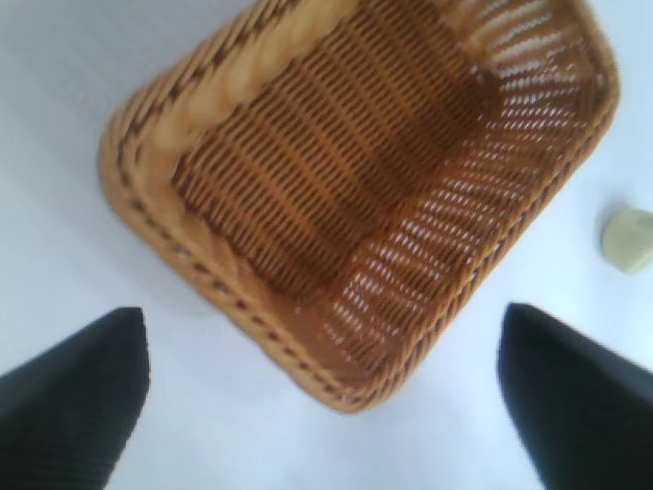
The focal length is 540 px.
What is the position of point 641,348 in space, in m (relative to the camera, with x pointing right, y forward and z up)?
(0.315, 0.544, -0.104)

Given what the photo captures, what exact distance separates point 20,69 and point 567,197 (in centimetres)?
41.8

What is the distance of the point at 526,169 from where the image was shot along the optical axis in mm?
333

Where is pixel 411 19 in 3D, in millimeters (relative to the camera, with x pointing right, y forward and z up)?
(56, 352, 149)

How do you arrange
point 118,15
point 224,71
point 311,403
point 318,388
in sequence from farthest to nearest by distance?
point 311,403, point 118,15, point 318,388, point 224,71

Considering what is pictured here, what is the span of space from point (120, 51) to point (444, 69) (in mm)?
208

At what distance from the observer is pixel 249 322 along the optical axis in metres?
0.228

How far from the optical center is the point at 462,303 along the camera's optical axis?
11.40 inches

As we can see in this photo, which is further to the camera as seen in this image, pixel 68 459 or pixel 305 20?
pixel 305 20

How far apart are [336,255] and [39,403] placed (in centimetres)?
26.7

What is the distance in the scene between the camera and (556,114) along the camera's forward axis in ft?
1.168

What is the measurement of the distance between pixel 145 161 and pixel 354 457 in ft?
0.890

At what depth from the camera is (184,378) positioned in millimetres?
329

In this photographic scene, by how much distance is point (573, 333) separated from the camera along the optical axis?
0.104m

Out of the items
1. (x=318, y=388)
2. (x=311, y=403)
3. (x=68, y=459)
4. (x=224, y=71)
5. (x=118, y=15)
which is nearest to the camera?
(x=68, y=459)

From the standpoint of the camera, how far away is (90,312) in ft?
0.990

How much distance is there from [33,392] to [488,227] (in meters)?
0.269

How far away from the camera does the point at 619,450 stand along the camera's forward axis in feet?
0.264

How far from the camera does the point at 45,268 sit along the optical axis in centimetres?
29.0

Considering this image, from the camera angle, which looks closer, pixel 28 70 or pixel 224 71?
pixel 224 71

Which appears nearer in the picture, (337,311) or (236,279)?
(236,279)

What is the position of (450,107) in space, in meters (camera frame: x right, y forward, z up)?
(0.087, 0.375, 0.096)

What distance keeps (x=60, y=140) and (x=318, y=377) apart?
18.5cm
